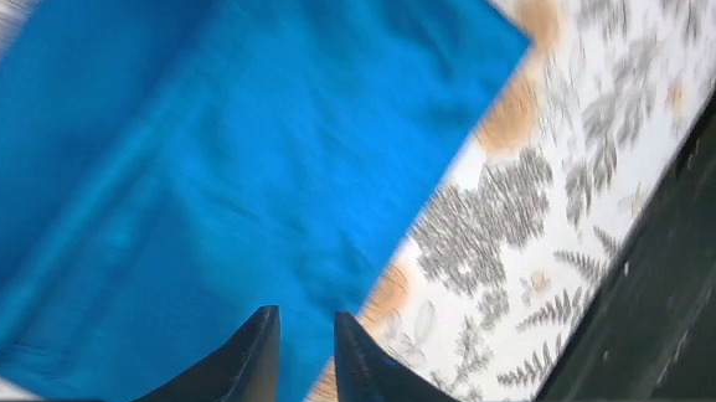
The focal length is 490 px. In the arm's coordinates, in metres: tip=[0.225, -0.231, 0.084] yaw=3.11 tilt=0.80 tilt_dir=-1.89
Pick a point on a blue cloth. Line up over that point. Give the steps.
Blue cloth: pixel (201, 142)
Spot straight below the gripper: (263, 285)
Error right in the picture ≈ -0.026 m
Error up in the picture ≈ 0.060 m
Picture right, in the arm's axes = (cos(yaw), sin(yaw)) = (cos(3.11), sin(3.11)) = (-1.000, 0.032)
Picture up, in the arm's axes = (-sin(yaw), cos(yaw)) = (-0.032, -1.000)
Move = error right × picture right + error up × picture up = -0.026 × (-1.000, 0.032) + 0.060 × (-0.032, -1.000) = (0.024, -0.061) m
New position = tip + move = (0.225, -0.231) + (0.024, -0.061) = (0.249, -0.292) m
Length of the move = √(0.024² + (-0.061)²) = 0.066 m
Already lined up (within 0.02 m)? 0.066 ≥ 0.02, so no
